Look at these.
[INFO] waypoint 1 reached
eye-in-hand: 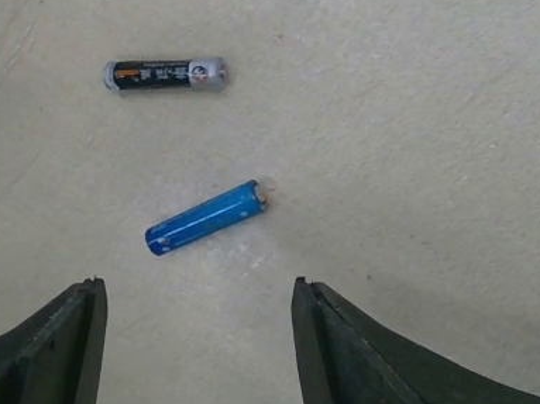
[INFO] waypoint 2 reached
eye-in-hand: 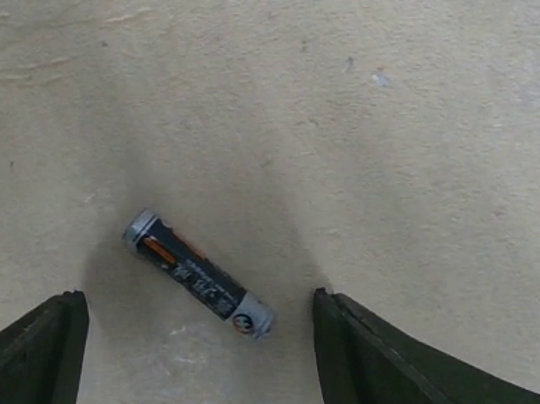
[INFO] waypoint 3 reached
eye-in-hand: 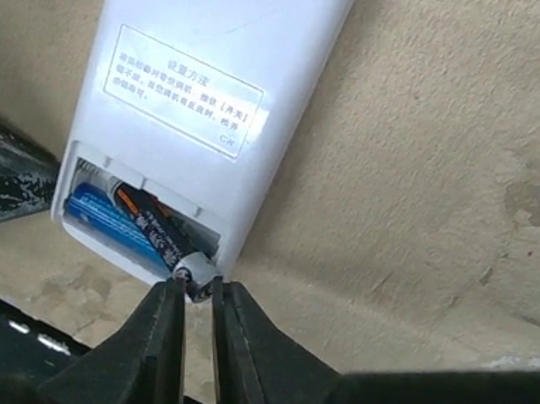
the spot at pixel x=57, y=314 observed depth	207 mm
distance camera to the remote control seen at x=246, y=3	129 mm
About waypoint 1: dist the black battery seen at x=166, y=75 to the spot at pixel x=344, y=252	80 mm
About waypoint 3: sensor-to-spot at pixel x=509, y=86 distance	138 mm
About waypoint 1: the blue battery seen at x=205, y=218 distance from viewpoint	198 mm
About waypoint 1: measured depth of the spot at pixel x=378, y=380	88 mm
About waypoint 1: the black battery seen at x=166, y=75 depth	195 mm
